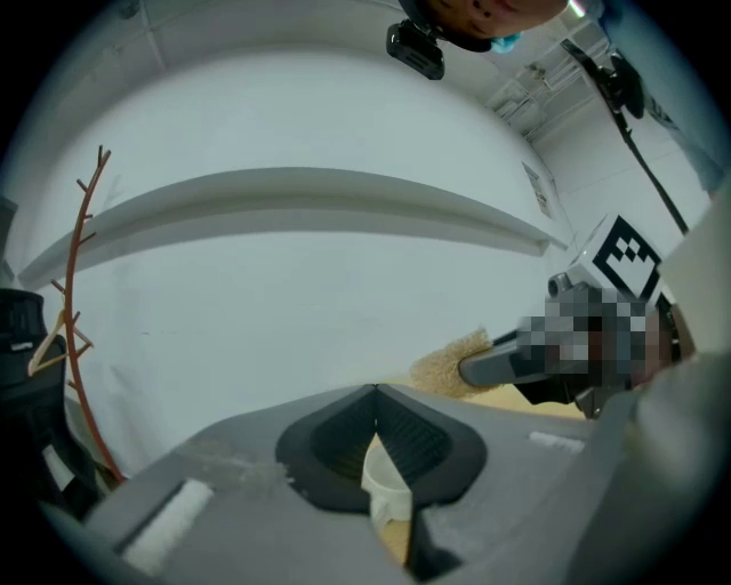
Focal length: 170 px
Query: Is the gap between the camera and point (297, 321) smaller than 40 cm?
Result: No.
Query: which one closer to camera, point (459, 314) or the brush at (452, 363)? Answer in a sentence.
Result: Point (459, 314) and the brush at (452, 363) differ in depth, and the closer of them is the brush at (452, 363).
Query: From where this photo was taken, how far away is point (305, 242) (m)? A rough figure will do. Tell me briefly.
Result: Point (305, 242) has a depth from the camera of 0.57 m.
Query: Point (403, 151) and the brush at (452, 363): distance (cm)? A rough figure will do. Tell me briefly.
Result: From point (403, 151) to the brush at (452, 363) it is 75 cm.
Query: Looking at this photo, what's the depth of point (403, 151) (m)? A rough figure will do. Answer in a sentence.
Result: Seen from the camera, point (403, 151) lies at a depth of 0.55 m.
